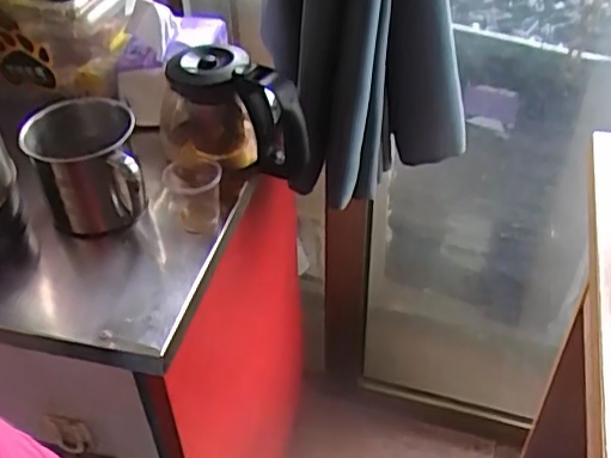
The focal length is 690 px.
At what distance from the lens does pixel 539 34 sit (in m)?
1.227

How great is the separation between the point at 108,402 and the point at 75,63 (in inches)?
15.17

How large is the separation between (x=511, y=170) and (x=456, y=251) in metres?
0.581

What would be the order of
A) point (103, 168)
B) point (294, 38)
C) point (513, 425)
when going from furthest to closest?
point (513, 425) → point (294, 38) → point (103, 168)

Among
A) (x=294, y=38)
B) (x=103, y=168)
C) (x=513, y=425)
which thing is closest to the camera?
(x=103, y=168)

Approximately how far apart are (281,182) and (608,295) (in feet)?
1.043

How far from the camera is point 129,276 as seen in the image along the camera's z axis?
0.600 m

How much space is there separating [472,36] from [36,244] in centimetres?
85.8

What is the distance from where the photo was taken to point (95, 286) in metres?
0.609

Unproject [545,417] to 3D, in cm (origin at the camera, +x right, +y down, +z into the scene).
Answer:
(28.4, 22.3, 81.8)

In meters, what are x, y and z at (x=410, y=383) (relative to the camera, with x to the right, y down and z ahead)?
(0.205, 0.301, 1.346)

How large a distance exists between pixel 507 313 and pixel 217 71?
739 millimetres

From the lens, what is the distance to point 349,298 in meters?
1.247

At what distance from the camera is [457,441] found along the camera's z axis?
127.0 cm

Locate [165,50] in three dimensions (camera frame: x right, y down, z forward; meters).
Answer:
(-0.152, -0.193, 0.744)

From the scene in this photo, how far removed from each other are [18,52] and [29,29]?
4.5 centimetres

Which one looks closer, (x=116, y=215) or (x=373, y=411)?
(x=116, y=215)

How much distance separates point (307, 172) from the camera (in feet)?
2.234

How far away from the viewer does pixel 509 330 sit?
121.5 centimetres

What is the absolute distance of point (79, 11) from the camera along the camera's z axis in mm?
709

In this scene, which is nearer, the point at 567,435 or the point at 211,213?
the point at 211,213

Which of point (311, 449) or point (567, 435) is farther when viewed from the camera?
point (311, 449)

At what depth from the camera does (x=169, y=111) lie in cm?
66.6
